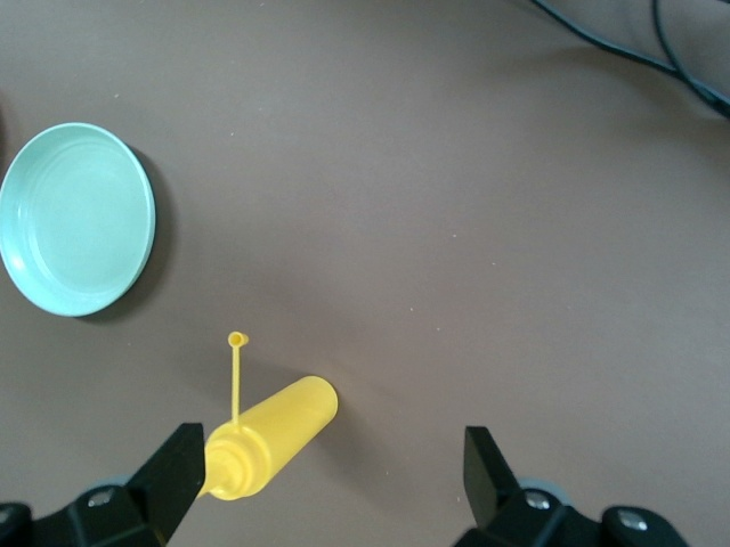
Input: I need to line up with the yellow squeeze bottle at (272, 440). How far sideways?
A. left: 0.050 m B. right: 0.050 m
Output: A. left: 0.050 m
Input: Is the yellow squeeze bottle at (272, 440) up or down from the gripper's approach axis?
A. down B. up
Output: A. down
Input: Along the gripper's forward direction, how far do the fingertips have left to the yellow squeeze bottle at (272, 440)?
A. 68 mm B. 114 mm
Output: B. 114 mm
